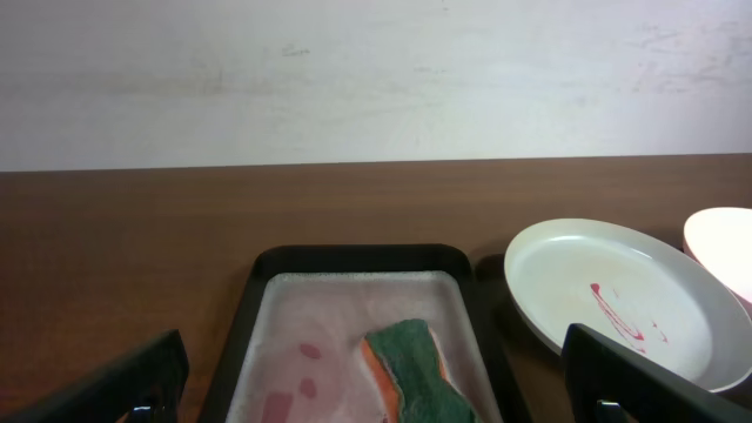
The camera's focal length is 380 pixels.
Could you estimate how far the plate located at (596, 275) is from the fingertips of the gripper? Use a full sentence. The Euclidean distance from the gripper fingertips to the plate located at (596, 275) is 33.6 cm.
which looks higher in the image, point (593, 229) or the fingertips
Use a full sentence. Point (593, 229) is higher in the image.
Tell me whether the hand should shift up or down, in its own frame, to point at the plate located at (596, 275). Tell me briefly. Move the gripper down.
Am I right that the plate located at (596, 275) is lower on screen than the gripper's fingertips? No.
